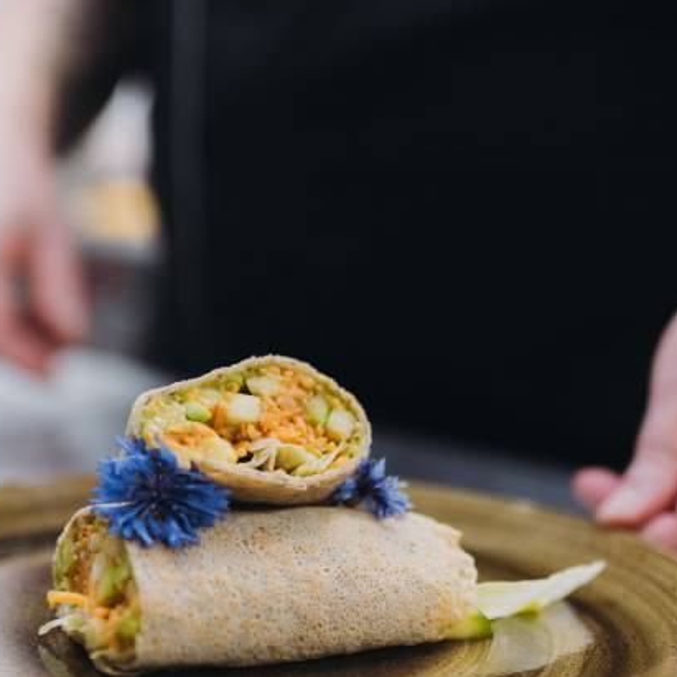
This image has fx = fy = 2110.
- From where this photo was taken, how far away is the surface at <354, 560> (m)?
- 0.58 m
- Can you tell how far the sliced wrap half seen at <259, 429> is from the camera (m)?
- 0.59 m
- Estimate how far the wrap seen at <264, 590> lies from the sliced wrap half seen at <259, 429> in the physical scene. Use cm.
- 5 cm
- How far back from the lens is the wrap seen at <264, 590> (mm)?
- 563 mm
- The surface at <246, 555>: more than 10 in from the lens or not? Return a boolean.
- true
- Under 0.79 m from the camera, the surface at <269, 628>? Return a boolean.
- true
